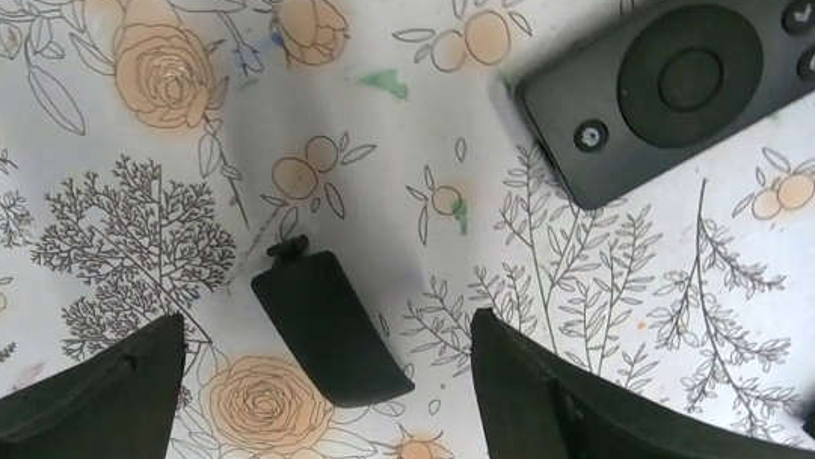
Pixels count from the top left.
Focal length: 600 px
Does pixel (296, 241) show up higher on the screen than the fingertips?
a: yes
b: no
a: yes
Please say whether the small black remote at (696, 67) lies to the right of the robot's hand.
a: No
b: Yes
b: Yes
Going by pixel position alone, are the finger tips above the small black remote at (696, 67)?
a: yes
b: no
b: no
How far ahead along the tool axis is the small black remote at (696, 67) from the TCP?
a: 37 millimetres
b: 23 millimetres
a: 37 millimetres
